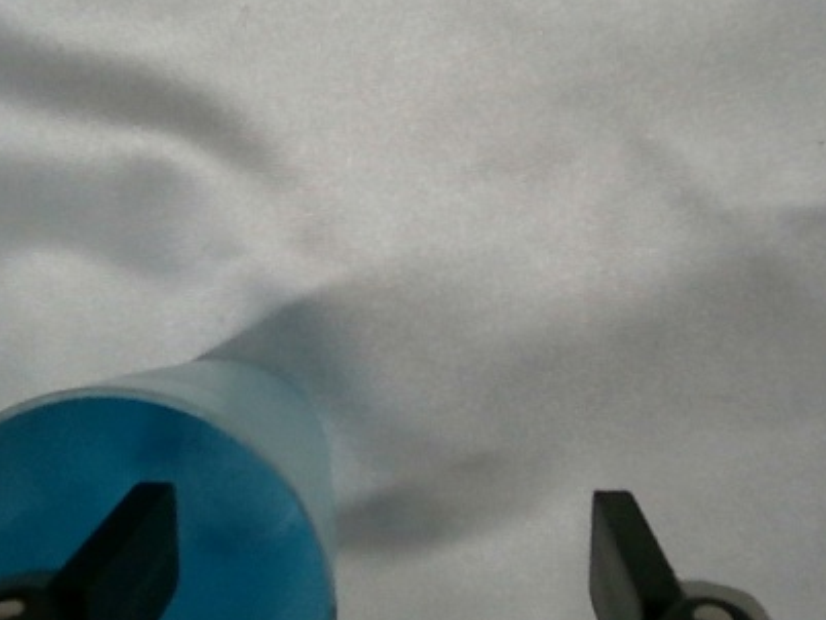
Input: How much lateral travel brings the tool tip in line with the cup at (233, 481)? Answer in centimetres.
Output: Left 4.4 centimetres
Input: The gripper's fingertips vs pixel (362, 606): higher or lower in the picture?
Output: Higher
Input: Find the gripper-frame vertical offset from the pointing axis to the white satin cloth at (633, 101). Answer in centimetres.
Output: Up 9.2 centimetres
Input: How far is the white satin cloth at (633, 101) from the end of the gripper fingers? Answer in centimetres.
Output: 11.9 centimetres
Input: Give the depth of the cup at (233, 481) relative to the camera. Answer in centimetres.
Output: 21.5 centimetres
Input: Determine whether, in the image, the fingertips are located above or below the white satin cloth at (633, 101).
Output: Below
